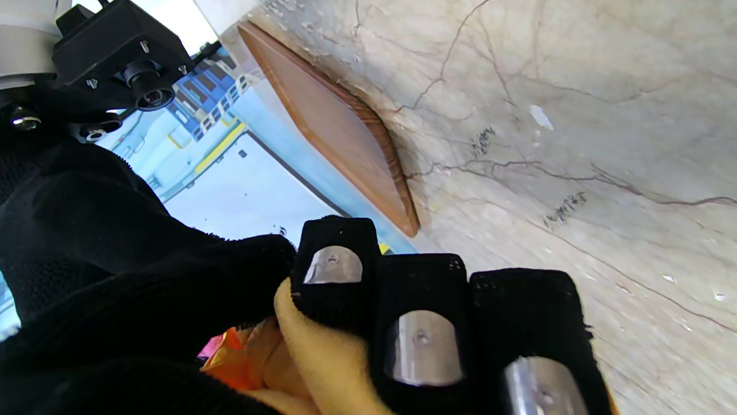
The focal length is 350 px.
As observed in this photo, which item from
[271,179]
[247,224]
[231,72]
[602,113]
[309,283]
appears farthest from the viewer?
[231,72]

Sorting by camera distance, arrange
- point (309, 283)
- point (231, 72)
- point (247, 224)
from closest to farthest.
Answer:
point (309, 283)
point (247, 224)
point (231, 72)

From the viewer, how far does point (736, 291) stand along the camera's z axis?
4.93 inches

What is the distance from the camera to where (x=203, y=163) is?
86.9 centimetres

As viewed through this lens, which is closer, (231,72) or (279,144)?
(279,144)

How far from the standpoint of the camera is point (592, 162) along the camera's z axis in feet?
0.461

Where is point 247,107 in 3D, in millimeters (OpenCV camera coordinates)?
(-312, -255, 883)

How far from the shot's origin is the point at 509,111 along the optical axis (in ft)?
0.524

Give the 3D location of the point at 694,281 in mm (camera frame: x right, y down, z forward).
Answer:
(127, 29, 138)

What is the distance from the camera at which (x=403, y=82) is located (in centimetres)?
22.2

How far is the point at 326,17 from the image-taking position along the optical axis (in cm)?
24.9

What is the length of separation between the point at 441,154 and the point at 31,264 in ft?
0.727

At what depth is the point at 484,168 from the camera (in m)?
0.212

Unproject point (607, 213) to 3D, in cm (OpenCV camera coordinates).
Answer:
(10.3, 0.3, 15.3)

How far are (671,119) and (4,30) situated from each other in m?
0.247

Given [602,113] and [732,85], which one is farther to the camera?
[602,113]

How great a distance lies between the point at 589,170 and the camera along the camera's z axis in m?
0.144

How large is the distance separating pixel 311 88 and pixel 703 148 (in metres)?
0.321

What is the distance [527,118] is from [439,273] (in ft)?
0.364

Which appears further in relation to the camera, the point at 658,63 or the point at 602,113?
the point at 602,113

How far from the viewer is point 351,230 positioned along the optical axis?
3.43 inches

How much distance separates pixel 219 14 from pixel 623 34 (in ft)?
2.024
